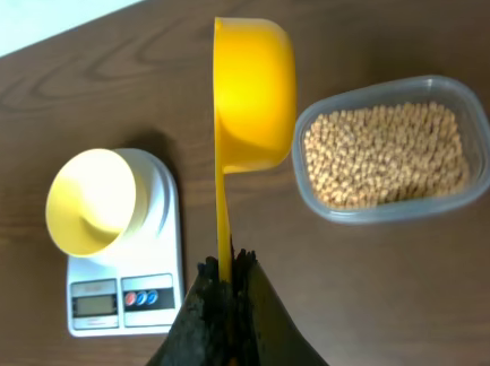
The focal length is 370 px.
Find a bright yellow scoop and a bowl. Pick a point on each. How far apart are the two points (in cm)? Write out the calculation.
Bright yellow scoop: at (254, 71), depth ≈ 10.7 cm
Bowl: at (420, 89), depth ≈ 32.8 cm
Gap in the image plane ≈ 17.5 cm
Depth gap = 32.8 − 10.7 = 22.1 cm
Straight-line distance = √(gap in the image plane² + depth gap²) = √(17.5² + 22.1²) = 28.2 cm
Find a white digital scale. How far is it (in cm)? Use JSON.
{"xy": [126, 290], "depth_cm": 42.4}
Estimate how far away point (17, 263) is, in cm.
51.7
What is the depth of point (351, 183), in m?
0.330
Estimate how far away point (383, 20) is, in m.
0.433
